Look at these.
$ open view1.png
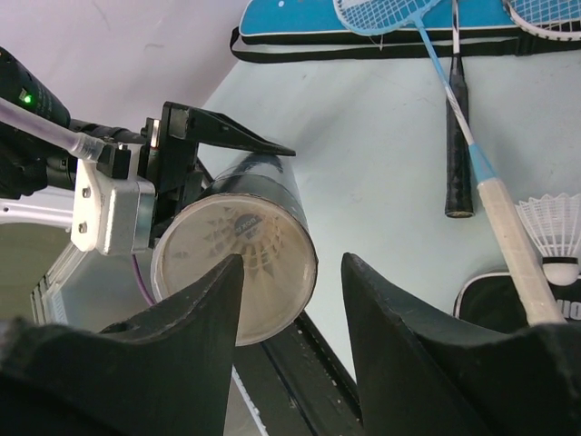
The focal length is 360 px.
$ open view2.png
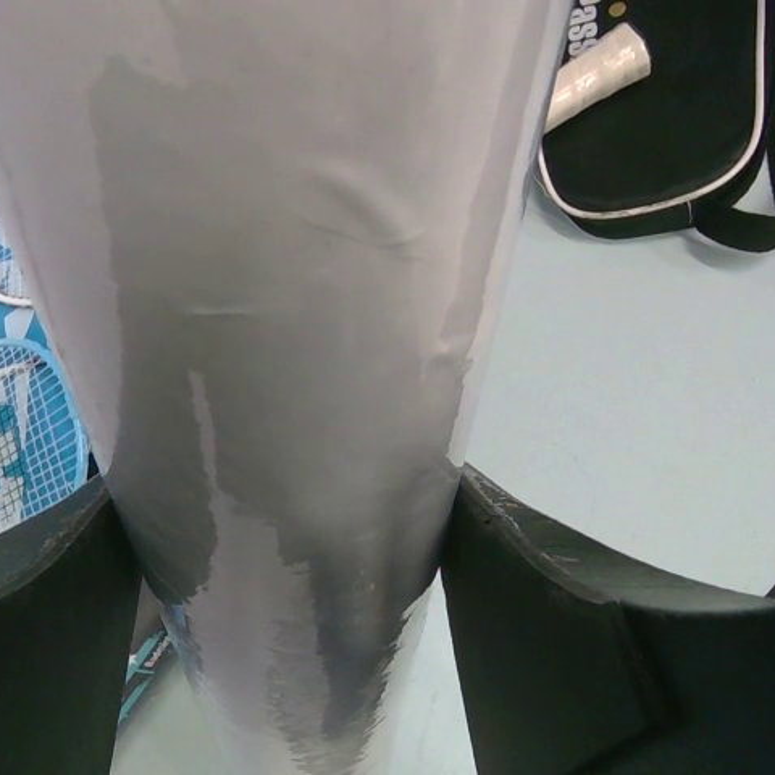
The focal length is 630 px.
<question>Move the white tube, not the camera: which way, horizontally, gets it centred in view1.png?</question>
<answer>Right.</answer>
